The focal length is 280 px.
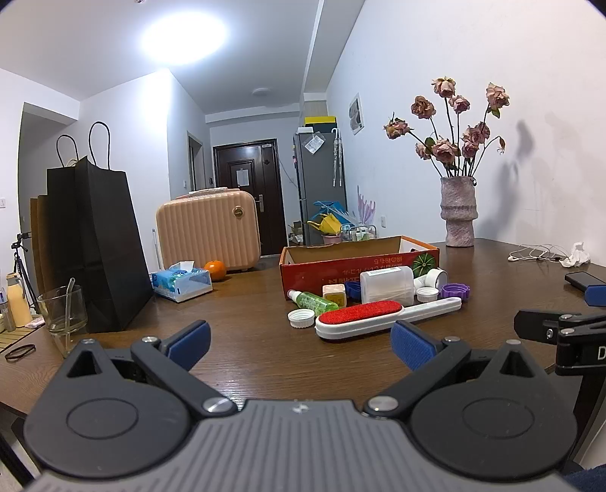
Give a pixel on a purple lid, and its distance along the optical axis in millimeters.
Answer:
(455, 291), 426 millimeters

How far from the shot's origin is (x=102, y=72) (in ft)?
6.913

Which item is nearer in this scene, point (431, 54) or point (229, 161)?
point (431, 54)

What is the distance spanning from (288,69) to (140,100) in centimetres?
194.1

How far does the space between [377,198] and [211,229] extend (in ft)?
6.014

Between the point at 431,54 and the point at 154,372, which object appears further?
the point at 431,54

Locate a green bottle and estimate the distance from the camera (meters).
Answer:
(313, 301), 0.450 meters

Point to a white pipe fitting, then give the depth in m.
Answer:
[432, 278], 0.475 m

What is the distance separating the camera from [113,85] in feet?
8.092

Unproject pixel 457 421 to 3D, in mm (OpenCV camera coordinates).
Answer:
(33, 36, 46)

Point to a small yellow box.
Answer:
(334, 293)

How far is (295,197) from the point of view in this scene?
505.6cm

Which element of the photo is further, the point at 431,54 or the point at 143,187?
the point at 143,187

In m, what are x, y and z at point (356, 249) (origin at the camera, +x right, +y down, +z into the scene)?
(0.149, -0.006, 0.759)

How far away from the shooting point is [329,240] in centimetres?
316.1

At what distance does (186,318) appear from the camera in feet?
1.612

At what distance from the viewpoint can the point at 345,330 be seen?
356 mm

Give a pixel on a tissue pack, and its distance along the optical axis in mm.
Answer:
[182, 282], 588 mm

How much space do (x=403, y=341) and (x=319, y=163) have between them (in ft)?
11.226

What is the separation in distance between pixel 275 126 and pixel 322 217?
262.1 centimetres

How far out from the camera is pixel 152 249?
284.9 centimetres

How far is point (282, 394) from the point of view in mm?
263

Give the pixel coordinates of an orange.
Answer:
[215, 270]
